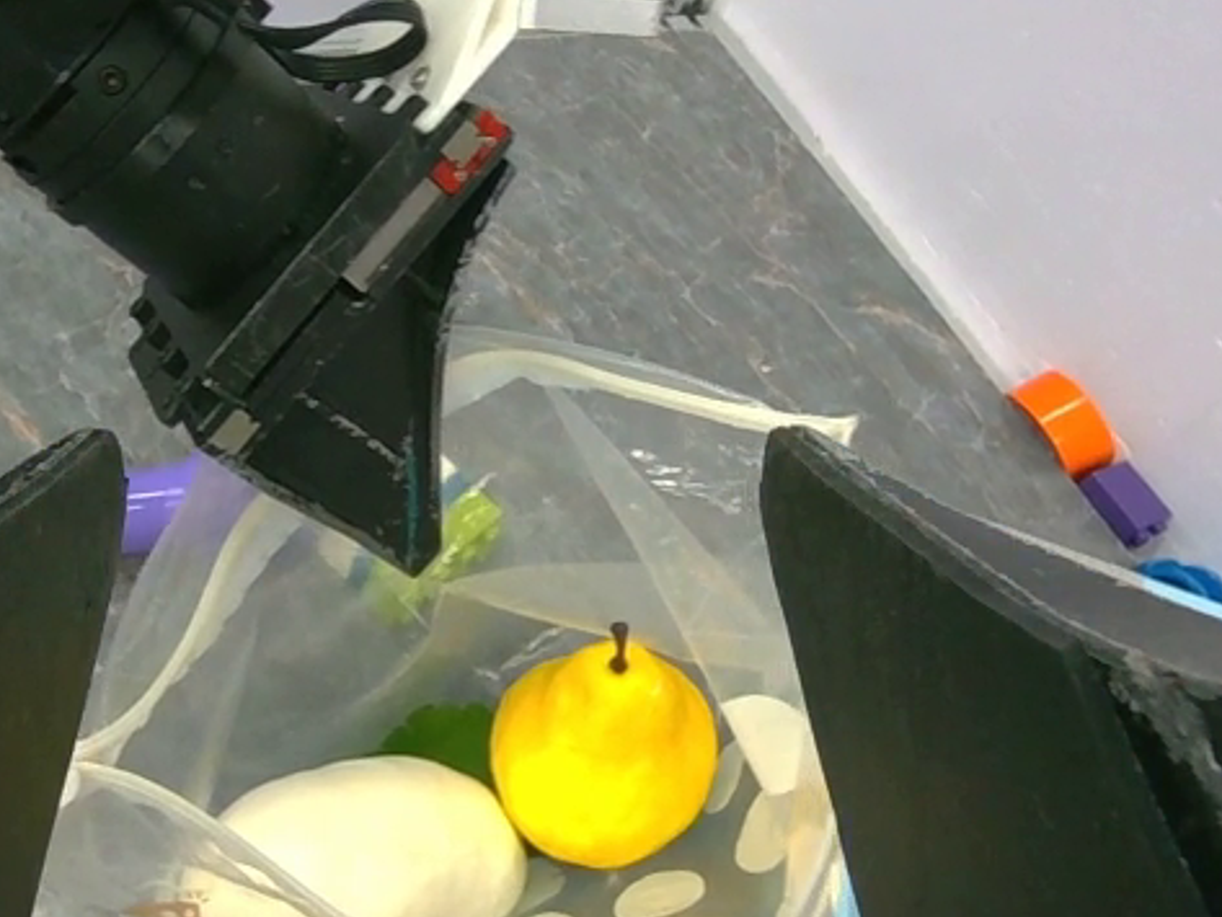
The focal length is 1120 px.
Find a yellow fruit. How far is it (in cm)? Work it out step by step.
Position in the image: (608, 745)
Edge pixels: (507, 818), (698, 691)
Size in pixels = √((698 - 507)² + (818 - 691)²) = 229 px
True size ≈ 7.6 cm
Depth = focal length · true size / size in pixels = 1120 · 7.6 / 229 = 37.2 cm
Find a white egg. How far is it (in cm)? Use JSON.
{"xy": [373, 845], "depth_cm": 32.3}
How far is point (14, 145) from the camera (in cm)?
22.3
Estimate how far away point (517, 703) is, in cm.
38.0
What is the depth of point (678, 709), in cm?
36.5
